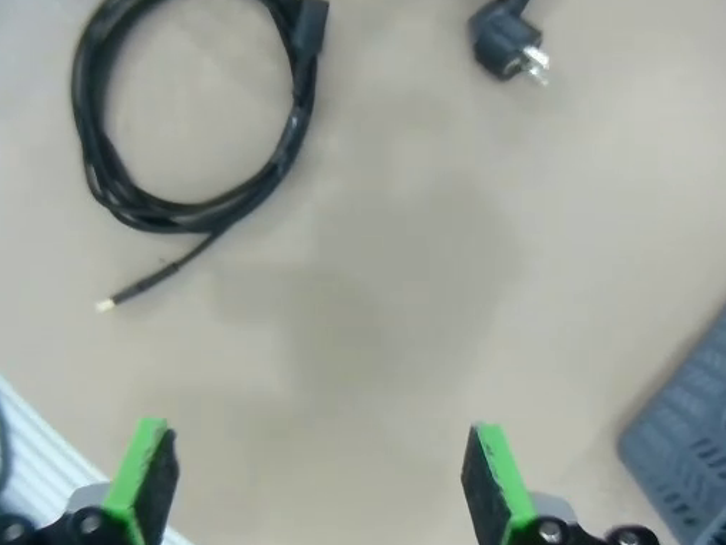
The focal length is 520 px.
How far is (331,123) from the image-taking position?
286 mm

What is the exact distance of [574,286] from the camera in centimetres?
29.8

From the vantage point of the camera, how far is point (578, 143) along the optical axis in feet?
0.936

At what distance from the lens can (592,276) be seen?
0.297 metres

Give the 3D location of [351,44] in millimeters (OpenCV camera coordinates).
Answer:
(-7, -131, 279)

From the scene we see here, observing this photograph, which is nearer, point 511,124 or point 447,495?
point 511,124

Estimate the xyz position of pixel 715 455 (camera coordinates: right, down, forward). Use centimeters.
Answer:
(18.8, 9.7, 21.9)

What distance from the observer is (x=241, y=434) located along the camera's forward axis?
1.036ft

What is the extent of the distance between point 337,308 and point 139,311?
0.126 metres

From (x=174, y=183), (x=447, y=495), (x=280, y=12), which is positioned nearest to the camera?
(x=280, y=12)

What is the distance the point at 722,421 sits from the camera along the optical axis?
23.1 centimetres

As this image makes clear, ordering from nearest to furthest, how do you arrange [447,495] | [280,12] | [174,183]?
[280,12]
[174,183]
[447,495]

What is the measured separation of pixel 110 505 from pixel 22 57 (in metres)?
0.327

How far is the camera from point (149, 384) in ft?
1.024

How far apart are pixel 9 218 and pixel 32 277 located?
0.146ft

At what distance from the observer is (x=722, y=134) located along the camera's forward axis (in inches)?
11.07

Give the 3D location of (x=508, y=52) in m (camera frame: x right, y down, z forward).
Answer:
(0.075, -0.116, 0.248)

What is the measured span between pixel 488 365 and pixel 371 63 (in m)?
0.193

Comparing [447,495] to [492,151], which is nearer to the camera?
[492,151]

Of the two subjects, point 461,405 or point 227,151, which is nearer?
point 227,151

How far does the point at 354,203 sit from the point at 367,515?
0.206 meters

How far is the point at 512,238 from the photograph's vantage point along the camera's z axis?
294mm

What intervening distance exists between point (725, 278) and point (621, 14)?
0.626 ft
